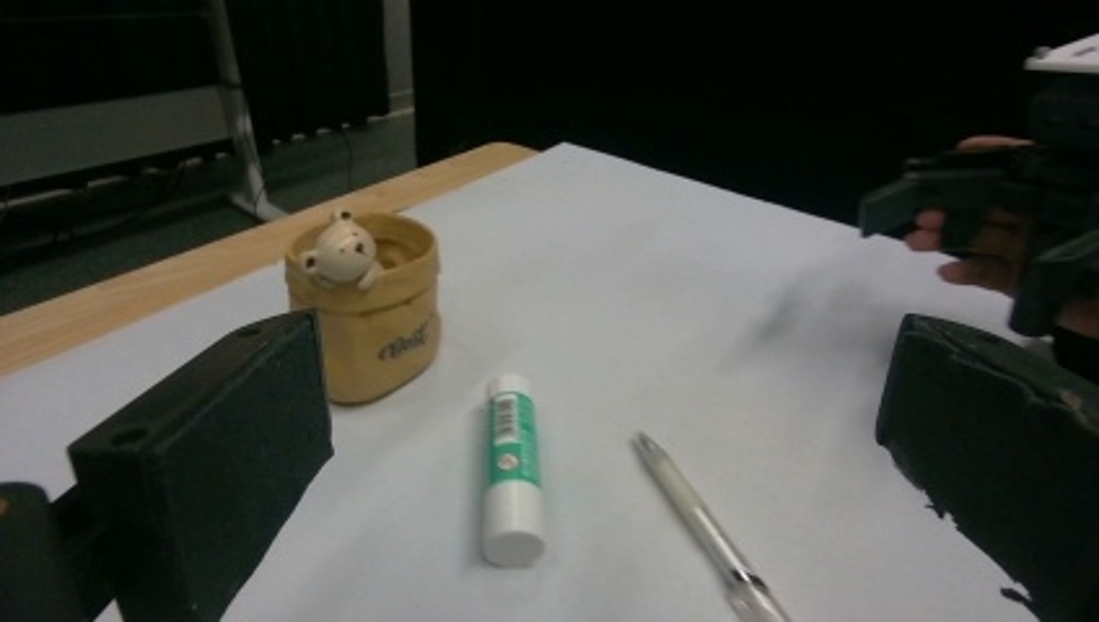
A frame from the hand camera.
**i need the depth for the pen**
9.3 inches

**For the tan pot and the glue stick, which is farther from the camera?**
the tan pot

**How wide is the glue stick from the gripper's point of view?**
0.9 inches

